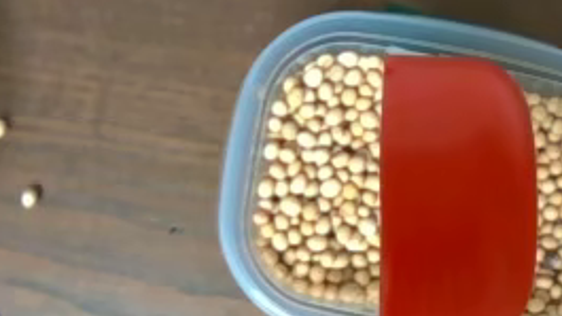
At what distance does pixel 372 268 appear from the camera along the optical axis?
0.264 meters

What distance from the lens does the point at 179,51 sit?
0.321m

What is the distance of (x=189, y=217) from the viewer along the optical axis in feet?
1.035

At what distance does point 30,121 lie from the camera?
32.0 centimetres

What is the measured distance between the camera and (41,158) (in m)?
0.319

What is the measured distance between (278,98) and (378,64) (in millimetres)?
40

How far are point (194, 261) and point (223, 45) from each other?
9.8 centimetres

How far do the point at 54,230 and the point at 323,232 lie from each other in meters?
0.129

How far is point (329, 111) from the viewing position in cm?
26.1

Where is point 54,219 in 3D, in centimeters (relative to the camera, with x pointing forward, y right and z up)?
(31.7, -9.8, -2.8)

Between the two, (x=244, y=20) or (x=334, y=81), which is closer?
(x=334, y=81)

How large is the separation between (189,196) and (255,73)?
0.090 meters

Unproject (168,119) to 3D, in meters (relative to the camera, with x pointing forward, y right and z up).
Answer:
(0.319, -0.048, 0.016)

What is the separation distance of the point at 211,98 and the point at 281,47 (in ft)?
0.262

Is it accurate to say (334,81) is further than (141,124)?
No

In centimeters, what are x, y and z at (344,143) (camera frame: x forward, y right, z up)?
(26.1, 2.5, 0.5)

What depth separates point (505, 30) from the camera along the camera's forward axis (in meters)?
0.318

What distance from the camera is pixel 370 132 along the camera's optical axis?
26.2cm

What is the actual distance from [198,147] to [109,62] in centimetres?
5.3

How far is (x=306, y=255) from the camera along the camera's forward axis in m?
0.255
